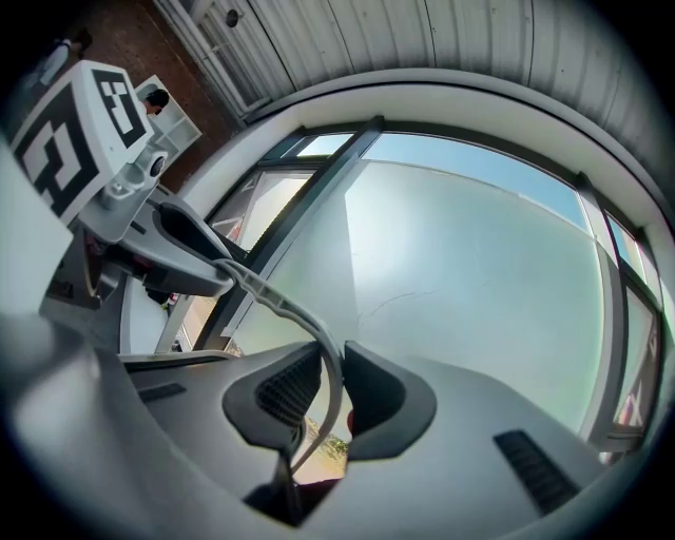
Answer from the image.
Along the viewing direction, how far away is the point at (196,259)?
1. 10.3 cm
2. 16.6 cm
1.

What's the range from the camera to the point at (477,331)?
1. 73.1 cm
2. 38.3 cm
2.

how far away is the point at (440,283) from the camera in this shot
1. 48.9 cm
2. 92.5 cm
1.

